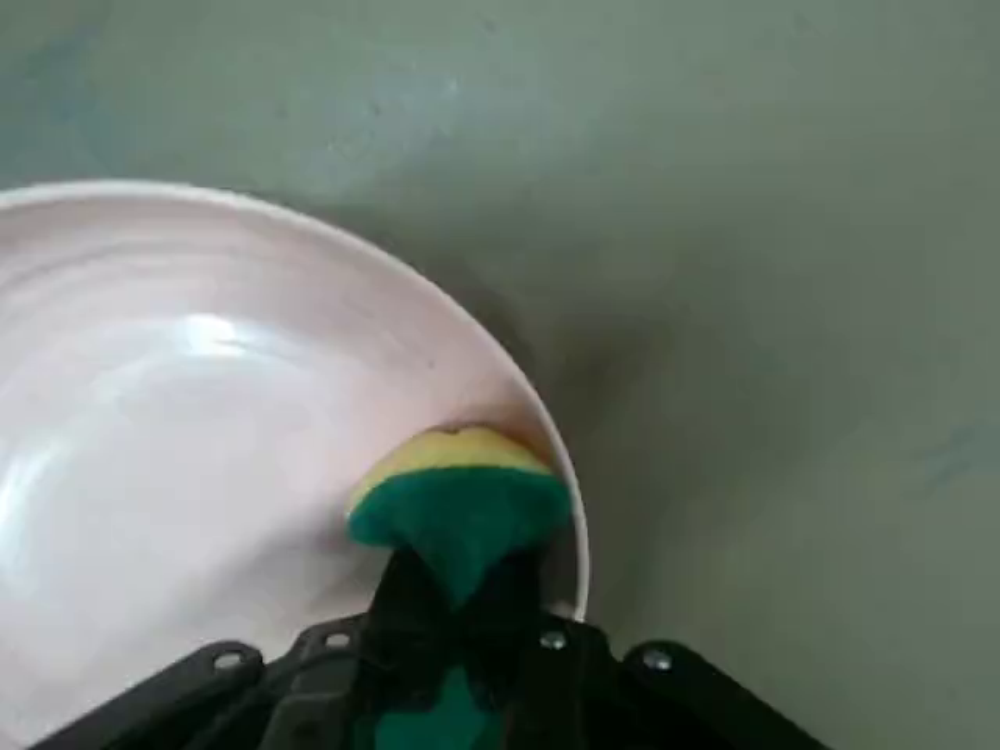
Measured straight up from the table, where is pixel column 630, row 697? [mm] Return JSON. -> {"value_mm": 80}
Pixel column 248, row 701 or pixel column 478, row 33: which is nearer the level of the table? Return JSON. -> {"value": "pixel column 478, row 33"}
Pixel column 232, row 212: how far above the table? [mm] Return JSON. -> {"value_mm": 20}
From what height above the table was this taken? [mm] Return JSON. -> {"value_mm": 160}
